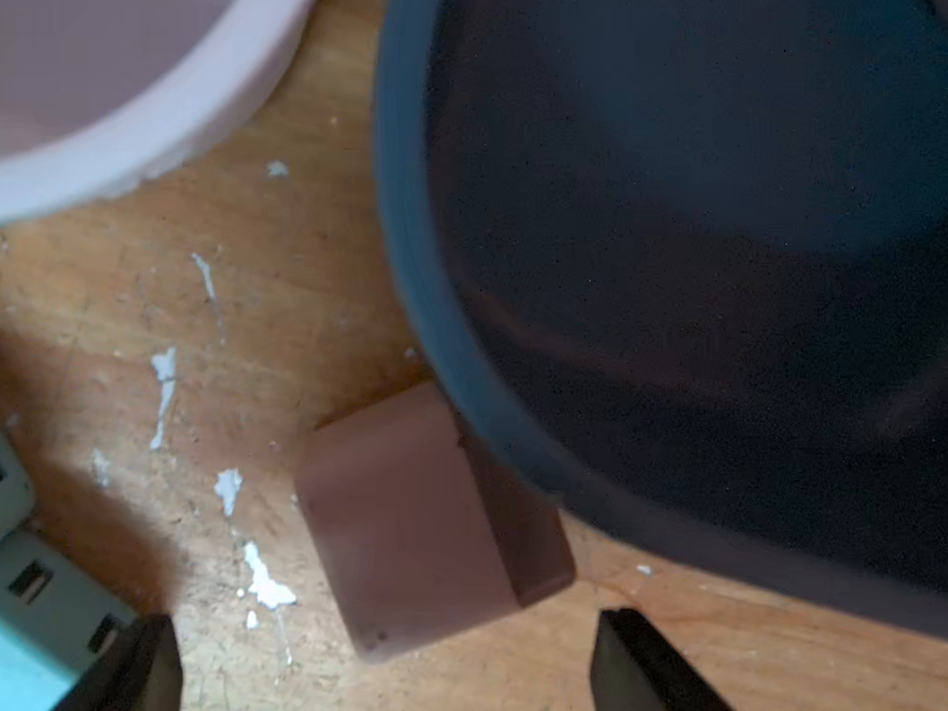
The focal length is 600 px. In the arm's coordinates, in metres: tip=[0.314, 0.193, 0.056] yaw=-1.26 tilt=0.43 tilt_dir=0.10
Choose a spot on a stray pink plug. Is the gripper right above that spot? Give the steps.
Stray pink plug: at (409, 531)
Going straight down, the gripper lands at: (381, 592)
Error right in the image ≈ 0.006 m
Error up in the image ≈ 0.011 m
Image right, in the arm's axes = (cos(yaw), sin(yaw)) = (cos(-1.26), sin(-1.26)) = (0.306, -0.952)
Image up, in the arm's axes = (-sin(yaw), cos(yaw)) = (0.952, 0.306)
Move = error right × image right + error up × image up = 0.006 × (0.306, -0.952) + 0.011 × (0.952, 0.306) = (0.012, -0.002) m
New position = tip + move = (0.314, 0.193) + (0.012, -0.002) = (0.326, 0.191) m
Length of the move = √(0.012² + (-0.002)²) = 0.012 m
Lined up (within 0.02 m)? 0.012 < 0.02, so yes
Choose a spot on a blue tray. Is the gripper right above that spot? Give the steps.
Blue tray: at (706, 197)
Going straight down, the gripper lands at: (381, 592)
Error right in the image ≈ 0.075 m
Error up in the image ≈ 0.070 m
Image right, in the arm's axes = (cos(yaw), sin(yaw)) = (cos(-1.26), sin(-1.26)) = (0.306, -0.952)
Image up, in the arm's axes = (-sin(yaw), cos(yaw)) = (0.952, 0.306)
Move = error right × image right + error up × image up = 0.075 × (0.306, -0.952) + 0.070 × (0.952, 0.306) = (0.090, -0.050) m
New position = tip + move = (0.314, 0.193) + (0.090, -0.050) = (0.404, 0.143) m
Length of the move = √(0.090² + (-0.050)²) = 0.103 m
Lined up (within 0.02 m)? 0.103 ≥ 0.02, so no
